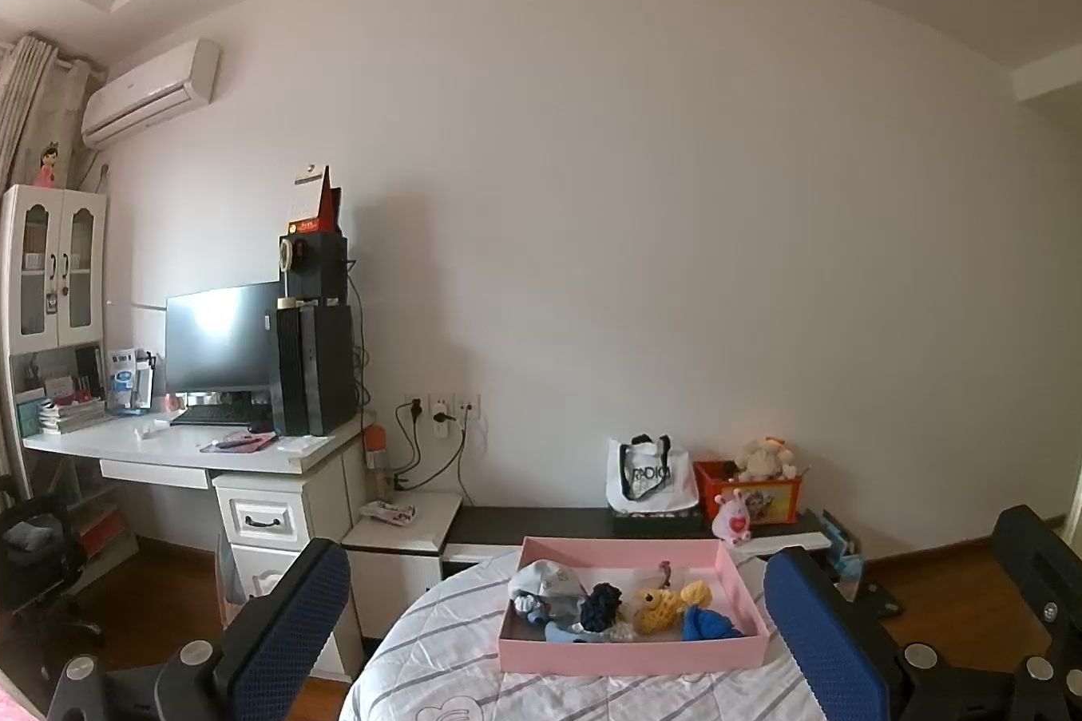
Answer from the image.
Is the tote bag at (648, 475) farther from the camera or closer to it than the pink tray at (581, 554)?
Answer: farther
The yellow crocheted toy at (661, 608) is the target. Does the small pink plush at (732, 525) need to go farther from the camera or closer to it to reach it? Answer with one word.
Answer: closer
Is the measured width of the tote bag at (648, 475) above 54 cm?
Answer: No
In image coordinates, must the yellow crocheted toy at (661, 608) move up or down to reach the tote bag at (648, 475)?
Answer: up
